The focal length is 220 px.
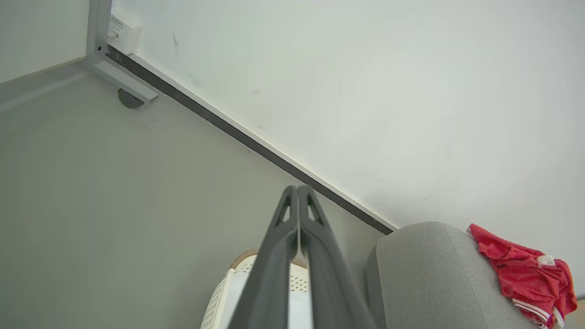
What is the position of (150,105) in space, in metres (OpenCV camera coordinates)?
(-0.444, -0.214, 0.681)

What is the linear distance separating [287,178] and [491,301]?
65.8cm

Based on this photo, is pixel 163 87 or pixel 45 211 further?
pixel 163 87

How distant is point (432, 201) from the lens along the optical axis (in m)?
0.87

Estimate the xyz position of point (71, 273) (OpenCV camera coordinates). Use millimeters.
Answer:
(-381, 171, 362)

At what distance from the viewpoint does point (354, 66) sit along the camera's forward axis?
62.3cm

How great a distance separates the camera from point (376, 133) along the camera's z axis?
73.6 centimetres

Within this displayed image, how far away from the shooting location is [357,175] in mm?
854

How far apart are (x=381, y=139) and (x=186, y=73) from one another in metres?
0.67

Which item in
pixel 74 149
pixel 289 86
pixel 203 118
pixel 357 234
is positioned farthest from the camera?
pixel 357 234

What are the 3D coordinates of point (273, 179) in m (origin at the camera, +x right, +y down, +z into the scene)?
(-0.069, 0.018, 0.815)

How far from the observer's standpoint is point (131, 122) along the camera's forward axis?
0.61m

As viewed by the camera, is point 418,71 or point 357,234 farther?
point 357,234

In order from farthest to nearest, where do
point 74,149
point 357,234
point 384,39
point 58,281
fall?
1. point 357,234
2. point 384,39
3. point 74,149
4. point 58,281

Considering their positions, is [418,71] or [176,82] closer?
[418,71]

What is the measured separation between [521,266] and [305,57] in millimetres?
756

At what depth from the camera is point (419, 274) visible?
56.0 cm

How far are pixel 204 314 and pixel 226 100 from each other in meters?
0.61

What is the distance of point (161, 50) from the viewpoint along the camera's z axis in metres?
0.67

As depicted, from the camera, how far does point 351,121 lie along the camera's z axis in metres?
0.72

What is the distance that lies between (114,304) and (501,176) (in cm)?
113.7

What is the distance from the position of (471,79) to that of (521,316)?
0.60 metres

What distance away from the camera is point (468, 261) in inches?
20.97
